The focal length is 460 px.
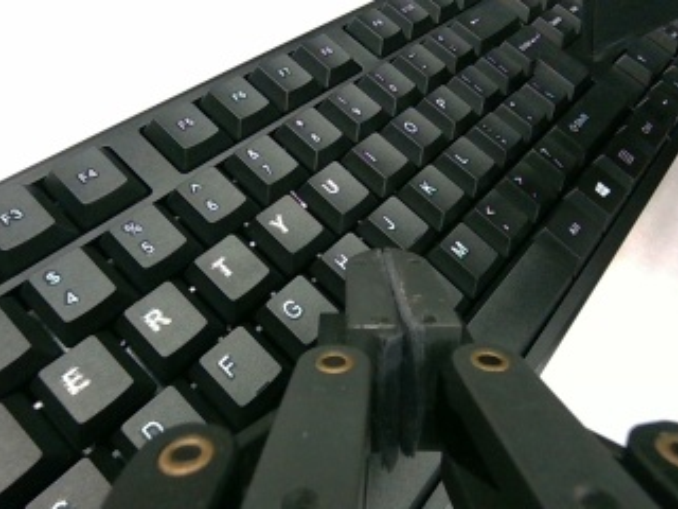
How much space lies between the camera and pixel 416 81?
16.2cm

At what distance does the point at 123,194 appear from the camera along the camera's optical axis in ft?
0.376

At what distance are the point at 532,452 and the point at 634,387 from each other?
4.60 inches

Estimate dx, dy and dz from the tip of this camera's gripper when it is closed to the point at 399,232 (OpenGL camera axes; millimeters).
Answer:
(5, 14, -12)

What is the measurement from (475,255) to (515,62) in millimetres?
95

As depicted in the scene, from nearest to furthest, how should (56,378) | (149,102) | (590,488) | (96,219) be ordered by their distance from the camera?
(590,488), (56,378), (96,219), (149,102)

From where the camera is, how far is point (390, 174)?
5.31 inches

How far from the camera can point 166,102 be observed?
0.134 m

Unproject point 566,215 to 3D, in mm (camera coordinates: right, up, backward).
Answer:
(72, 12, -144)

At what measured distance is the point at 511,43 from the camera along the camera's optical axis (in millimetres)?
183

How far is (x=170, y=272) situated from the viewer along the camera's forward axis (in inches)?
4.29

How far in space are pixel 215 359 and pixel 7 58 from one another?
0.135m

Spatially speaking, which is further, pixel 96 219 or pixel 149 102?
pixel 149 102

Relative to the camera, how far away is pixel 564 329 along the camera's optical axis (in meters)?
0.129

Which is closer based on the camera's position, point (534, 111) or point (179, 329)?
point (179, 329)

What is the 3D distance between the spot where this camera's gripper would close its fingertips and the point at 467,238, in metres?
0.033

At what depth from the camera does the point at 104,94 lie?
6.15 inches

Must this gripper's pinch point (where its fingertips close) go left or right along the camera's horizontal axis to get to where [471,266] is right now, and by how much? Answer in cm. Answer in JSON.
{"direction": "right", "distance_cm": 2.5}

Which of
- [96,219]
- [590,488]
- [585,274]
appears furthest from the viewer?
[585,274]

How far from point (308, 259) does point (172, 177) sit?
42 millimetres

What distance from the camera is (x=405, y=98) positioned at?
154 mm

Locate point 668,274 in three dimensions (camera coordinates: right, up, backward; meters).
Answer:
(0.122, -0.007, -0.168)

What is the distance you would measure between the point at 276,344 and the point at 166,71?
0.383ft

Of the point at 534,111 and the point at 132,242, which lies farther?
the point at 534,111

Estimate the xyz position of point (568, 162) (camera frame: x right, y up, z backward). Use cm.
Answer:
(7.9, 3.2, -15.6)

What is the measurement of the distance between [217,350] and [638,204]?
0.495 feet

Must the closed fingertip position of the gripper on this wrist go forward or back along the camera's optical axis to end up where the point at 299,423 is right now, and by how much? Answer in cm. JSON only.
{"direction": "back", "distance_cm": 5.9}
